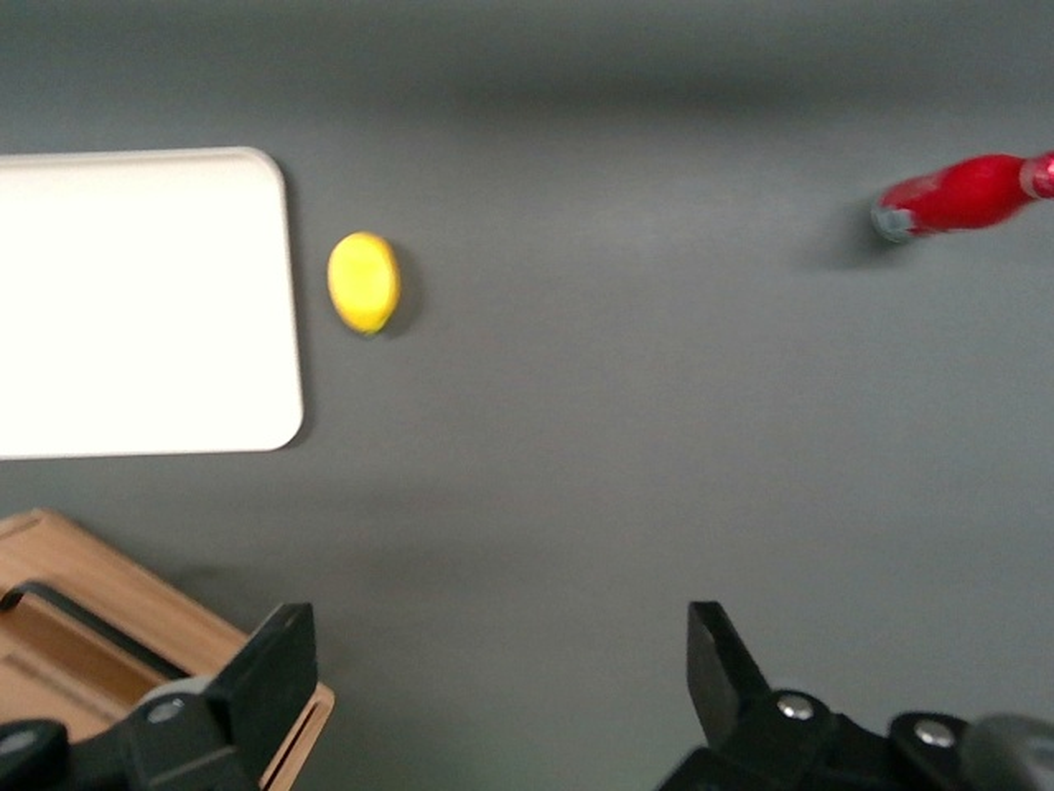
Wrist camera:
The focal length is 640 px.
How much jaw opening does the yellow lemon require?
Around 2 inches across.
What is the real-world size of the yellow lemon at its longest?
close to 3 inches
